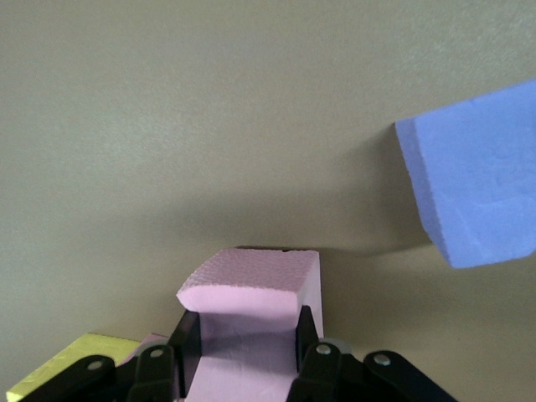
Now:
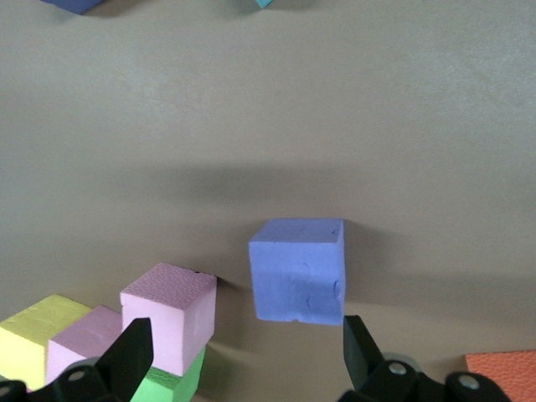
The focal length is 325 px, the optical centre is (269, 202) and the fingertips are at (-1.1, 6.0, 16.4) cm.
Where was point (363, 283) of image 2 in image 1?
out of view
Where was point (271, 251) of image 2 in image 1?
[466, 119]
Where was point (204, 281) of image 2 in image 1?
[305, 258]
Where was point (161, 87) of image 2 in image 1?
out of view
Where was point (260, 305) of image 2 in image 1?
[455, 243]
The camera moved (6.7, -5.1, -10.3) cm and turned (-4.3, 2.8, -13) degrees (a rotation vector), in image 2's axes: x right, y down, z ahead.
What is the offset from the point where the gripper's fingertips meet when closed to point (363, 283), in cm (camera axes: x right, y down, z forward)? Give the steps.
In image 1: out of view, so can't triangulate
Estimated depth ≈ 26.3 cm
Right of the camera = (x − centre x) × depth / focal length = (363 − 269) × 26.3 / 325 = 7.6 cm
Down from the camera = (y − centre y) × depth / focal length = (283 − 202) × 26.3 / 325 = 6.6 cm
From the fingertips = (right, down, depth) − fingertips = (7.6, 6.6, 26.3) − (-1.1, 6.0, 16.4) = (8.7, 0.6, 9.9) cm
Would closing now pinch that exact spot? no
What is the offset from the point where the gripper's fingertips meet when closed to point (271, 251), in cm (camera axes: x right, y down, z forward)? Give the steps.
In image 1: (466, 119)
Lens distortion: small
Corrected for the turn = (466, 119) rotated by (4.3, -2.8, 13) degrees = (464, 140)
Parallax in x = 464 − 271 = 193 px
Pixels from centre = 464 − 269 = 195 px
Depth = (focal length × move right − pixels from centre × move ahead) / parallax = (325 × 6.7 − 195 × (-10.3)) / 193 = (2177.5 − (-2008.5)) / 193 = 4186 / 193 = 21.7 cm
Right of the camera = (x − centre x) × depth / focal length = (271 − 269) × 21.7 / 325 = 0.1 cm
Down from the camera = (y − centre y) × depth / focal length = (251 − 202) × 21.7 / 325 = 3.3 cm
From the fingertips = (right, down, depth) − fingertips = (0.1, 3.3, 21.7) − (-1.1, 6.0, 16.4) = (1.2, -2.7, 5.3) cm
Would closing now pinch that exact spot? no
